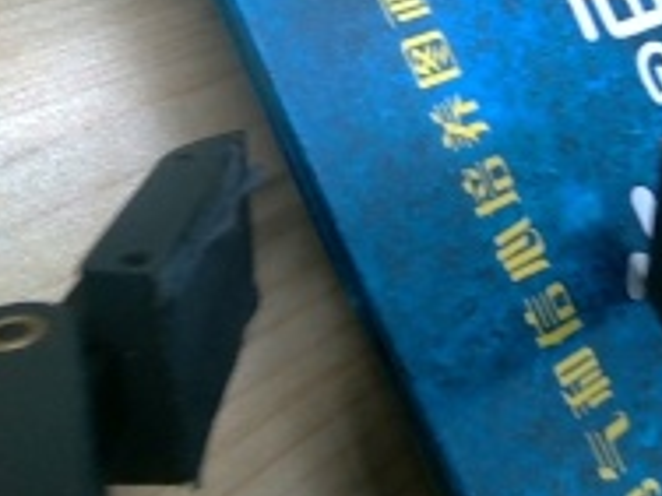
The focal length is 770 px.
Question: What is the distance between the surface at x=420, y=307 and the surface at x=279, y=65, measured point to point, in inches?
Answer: 1.2 inches

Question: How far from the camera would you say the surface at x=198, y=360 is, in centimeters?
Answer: 7.3 centimeters

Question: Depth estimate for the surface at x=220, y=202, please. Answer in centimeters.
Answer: 7.9 centimeters

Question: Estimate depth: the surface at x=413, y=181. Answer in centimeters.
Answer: 8.6 centimeters

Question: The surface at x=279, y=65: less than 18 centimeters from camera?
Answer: yes

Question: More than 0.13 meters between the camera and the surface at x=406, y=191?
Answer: no

